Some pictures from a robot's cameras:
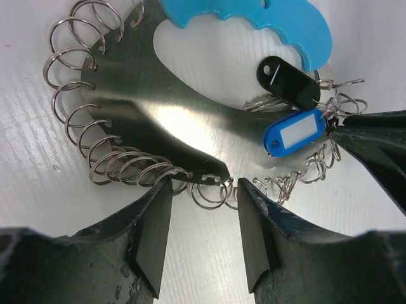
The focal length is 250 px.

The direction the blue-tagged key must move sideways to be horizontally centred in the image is left.
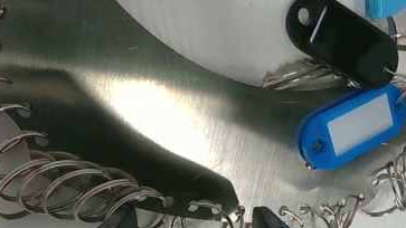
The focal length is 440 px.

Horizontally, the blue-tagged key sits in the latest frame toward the right.
